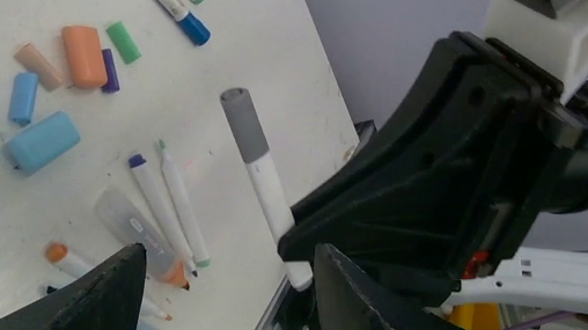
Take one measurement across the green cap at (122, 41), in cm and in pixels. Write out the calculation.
Real span ≈ 3.0 cm
Edges: (112, 25), (134, 60)
Apparent span = √((134 - 112)² + (60 - 25)²) = 41 px
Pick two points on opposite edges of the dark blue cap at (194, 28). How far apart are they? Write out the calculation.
Real span ≈ 2.8 cm
Edges: (185, 17), (205, 42)
Apparent span = √((205 - 185)² + (42 - 17)²) = 32 px
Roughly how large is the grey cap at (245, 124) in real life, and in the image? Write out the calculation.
Real span ≈ 3.0 cm
Edges: (232, 89), (257, 157)
Apparent span = √((257 - 232)² + (157 - 89)²) = 72 px
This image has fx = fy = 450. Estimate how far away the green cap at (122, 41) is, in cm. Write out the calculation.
Distance = focal length · real span / apparent span = 450 · 3.0 / 41 = 32.9 cm
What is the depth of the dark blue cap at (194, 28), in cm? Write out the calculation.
Distance = focal length · real span / apparent span = 450 · 2.8 / 32 = 39.4 cm
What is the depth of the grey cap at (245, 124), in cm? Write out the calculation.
Distance = focal length · real span / apparent span = 450 · 3.0 / 72 = 18.8 cm
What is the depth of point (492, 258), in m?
0.20
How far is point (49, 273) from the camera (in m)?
0.28
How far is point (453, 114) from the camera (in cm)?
17.8
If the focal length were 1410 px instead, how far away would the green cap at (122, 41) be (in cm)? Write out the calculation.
Distance = focal length · real span / apparent span = 1410 · 3.0 / 41 = 103.2 cm
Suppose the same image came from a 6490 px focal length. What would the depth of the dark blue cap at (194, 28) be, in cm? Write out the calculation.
Distance = focal length · real span / apparent span = 6490 · 2.8 / 32 = 567.9 cm
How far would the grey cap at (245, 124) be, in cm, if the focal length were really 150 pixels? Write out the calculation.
Distance = focal length · real span / apparent span = 150 · 3.0 / 72 = 6.2 cm
